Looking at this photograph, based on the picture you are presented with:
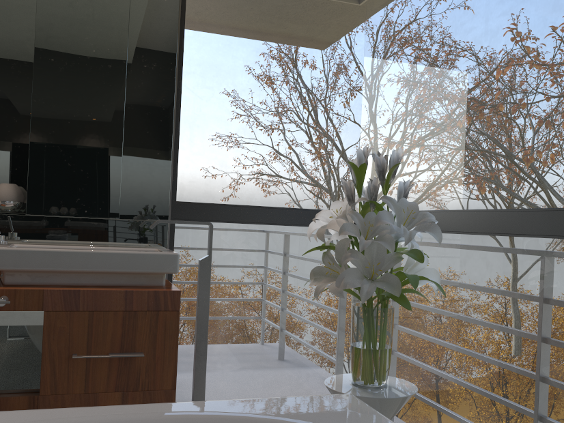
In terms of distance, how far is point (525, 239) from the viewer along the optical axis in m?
3.63

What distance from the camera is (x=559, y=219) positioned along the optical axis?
181cm

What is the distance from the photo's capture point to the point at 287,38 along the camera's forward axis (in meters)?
9.05

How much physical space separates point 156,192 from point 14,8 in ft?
3.58

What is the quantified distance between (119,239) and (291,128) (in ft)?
10.5

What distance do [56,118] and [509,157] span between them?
11.3 metres

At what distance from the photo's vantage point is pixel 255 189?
5.61 m

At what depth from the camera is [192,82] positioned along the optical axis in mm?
5538

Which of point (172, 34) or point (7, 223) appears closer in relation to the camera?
point (7, 223)

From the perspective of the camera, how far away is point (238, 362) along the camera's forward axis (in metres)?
8.26

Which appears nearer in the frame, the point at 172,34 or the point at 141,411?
the point at 141,411

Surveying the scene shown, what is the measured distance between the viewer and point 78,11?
277 cm

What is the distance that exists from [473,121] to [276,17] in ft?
16.5

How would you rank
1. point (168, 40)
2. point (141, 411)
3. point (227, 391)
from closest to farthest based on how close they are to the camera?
point (141, 411) < point (168, 40) < point (227, 391)

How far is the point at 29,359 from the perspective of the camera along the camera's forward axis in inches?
91.7

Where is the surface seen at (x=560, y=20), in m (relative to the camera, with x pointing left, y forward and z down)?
(-1.74, 3.76, -1.19)

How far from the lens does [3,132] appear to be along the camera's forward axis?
114 inches

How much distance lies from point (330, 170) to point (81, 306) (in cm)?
2107

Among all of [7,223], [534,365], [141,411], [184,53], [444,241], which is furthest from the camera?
[534,365]

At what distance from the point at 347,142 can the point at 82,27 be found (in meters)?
3.61

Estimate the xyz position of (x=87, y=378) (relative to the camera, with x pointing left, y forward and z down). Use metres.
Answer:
(0.75, 2.35, 0.64)

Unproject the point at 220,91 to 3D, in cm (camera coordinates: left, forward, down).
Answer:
(56, 559, -110)
